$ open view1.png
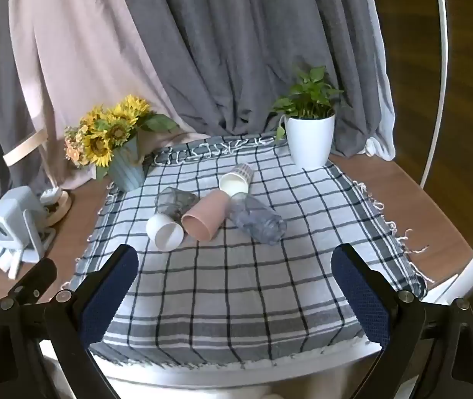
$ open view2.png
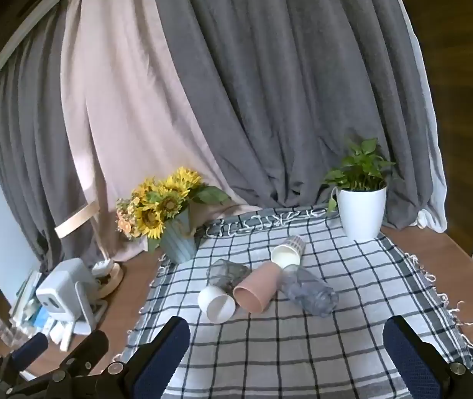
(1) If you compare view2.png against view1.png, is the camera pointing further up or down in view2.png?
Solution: Up.
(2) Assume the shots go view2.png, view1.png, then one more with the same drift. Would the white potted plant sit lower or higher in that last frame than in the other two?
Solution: Higher.
